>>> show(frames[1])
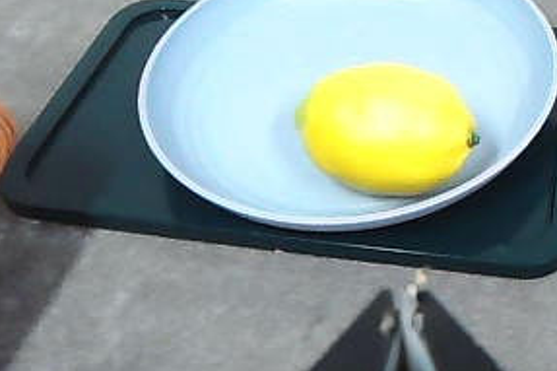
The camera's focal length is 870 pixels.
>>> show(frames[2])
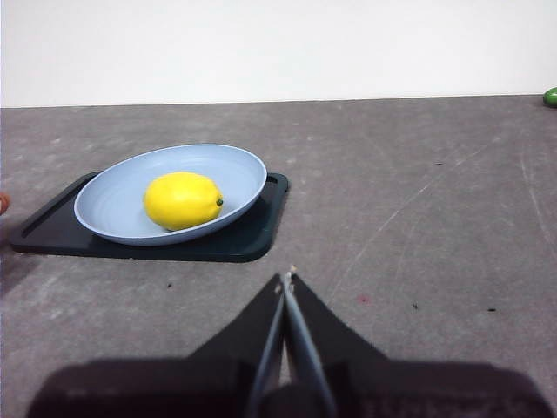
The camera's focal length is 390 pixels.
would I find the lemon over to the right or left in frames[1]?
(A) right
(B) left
A

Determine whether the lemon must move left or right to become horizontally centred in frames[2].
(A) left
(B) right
B

